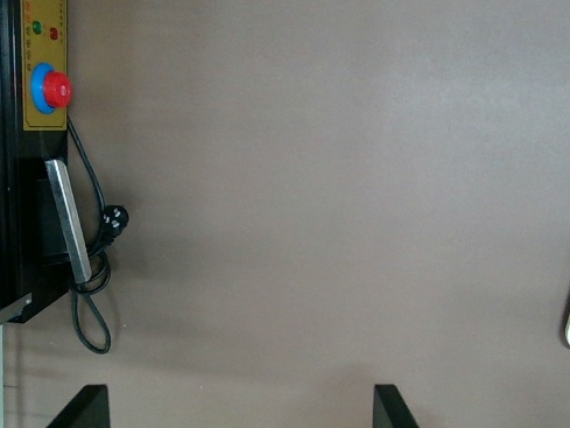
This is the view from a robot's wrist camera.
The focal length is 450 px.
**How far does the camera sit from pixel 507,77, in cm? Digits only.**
56.0

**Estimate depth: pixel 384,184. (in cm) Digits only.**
59.2

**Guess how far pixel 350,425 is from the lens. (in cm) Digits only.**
66.4

